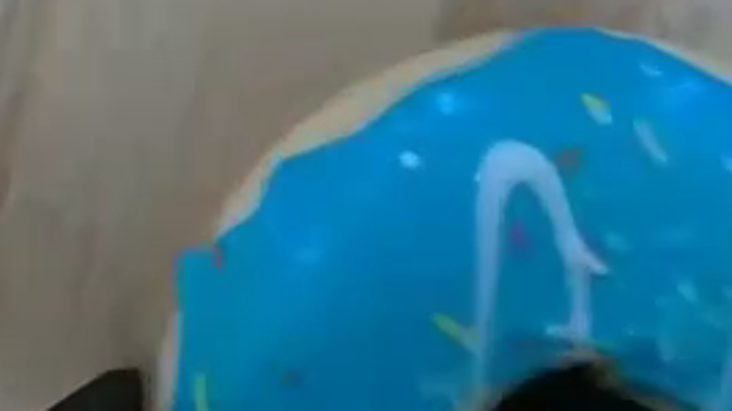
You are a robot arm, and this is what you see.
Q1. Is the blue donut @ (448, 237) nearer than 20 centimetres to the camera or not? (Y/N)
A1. Y

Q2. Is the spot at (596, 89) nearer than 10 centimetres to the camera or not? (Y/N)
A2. Y

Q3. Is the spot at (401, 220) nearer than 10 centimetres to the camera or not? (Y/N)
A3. Y

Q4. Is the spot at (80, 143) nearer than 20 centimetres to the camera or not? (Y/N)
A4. Y

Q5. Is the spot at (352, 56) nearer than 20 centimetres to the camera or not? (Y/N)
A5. Y

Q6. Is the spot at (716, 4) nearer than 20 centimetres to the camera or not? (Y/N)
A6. Y

